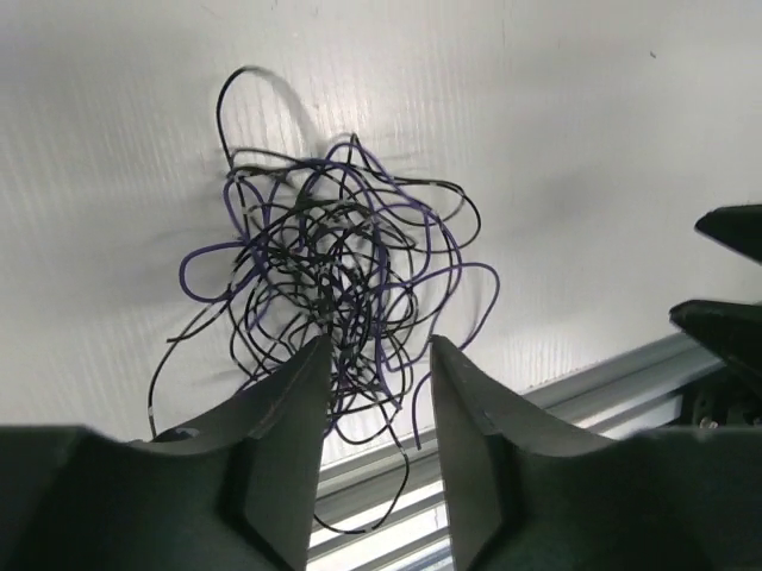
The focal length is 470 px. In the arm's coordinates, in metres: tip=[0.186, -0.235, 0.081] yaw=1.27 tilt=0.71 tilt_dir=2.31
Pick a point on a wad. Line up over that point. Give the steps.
Wad: pixel (335, 274)
Spot straight below the gripper: (319, 290)
Error right in the picture ≈ 0.007 m
Error up in the picture ≈ 0.006 m
Picture right, in the arm's axes = (cos(yaw), sin(yaw)) = (cos(1.27), sin(1.27)) = (0.296, 0.955)
Picture up, in the arm's axes = (-sin(yaw), cos(yaw)) = (-0.955, 0.296)
Move = error right × picture right + error up × picture up = 0.007 × (0.296, 0.955) + 0.006 × (-0.955, 0.296) = (-0.004, 0.008) m
New position = tip + move = (0.186, -0.235) + (-0.004, 0.008) = (0.182, -0.227) m
Distance to move = √((-0.004)² + 0.008²) = 0.009 m
Lined up before moving (within 0.02 m)? 0.009 < 0.02, so yes
